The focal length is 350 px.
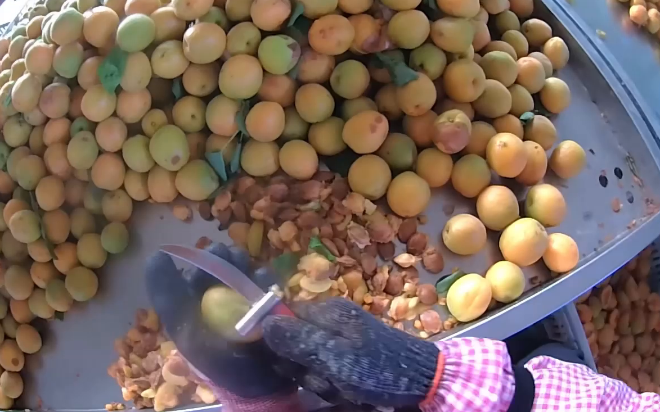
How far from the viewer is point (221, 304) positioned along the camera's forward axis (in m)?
0.213

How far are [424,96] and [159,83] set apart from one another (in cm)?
35.2

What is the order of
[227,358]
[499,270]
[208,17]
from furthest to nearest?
1. [208,17]
2. [499,270]
3. [227,358]

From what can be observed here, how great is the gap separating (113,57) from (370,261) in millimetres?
377

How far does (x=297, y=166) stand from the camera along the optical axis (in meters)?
0.392

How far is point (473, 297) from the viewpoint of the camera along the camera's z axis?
312 millimetres

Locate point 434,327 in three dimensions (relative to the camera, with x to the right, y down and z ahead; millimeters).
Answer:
(108, 129, 337)

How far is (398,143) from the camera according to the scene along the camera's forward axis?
0.384 m

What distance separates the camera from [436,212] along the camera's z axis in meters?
0.392

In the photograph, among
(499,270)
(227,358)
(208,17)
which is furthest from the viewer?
(208,17)

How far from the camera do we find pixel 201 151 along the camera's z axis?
413mm

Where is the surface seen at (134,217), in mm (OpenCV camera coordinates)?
(-271, 17, 426)

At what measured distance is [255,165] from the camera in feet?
1.321

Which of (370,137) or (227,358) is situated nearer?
(227,358)

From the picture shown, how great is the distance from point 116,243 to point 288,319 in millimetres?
323

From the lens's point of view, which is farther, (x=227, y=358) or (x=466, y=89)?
(x=466, y=89)

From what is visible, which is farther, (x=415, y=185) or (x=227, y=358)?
(x=415, y=185)

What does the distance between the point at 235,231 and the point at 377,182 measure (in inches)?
6.75

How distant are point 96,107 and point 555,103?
604 millimetres

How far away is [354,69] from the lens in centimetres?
36.6

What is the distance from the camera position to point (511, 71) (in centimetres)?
38.1

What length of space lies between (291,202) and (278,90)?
129 millimetres

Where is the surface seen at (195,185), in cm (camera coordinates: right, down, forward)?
(-16.2, -2.4, 39.5)
